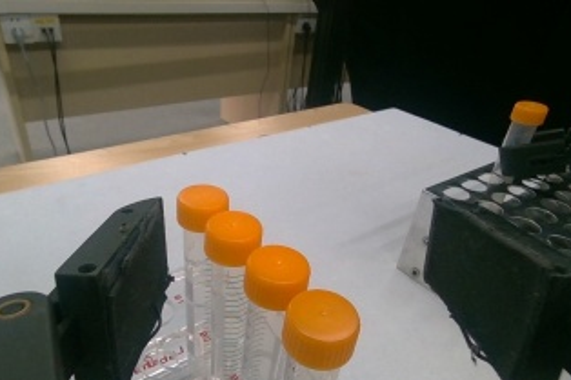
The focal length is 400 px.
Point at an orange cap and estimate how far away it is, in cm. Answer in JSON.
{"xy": [322, 322], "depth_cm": 10.7}
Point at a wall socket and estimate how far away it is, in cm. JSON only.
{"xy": [28, 24], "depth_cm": 127.8}
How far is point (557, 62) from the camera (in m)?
0.935
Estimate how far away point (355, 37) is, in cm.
148.7
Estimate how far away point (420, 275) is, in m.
0.303
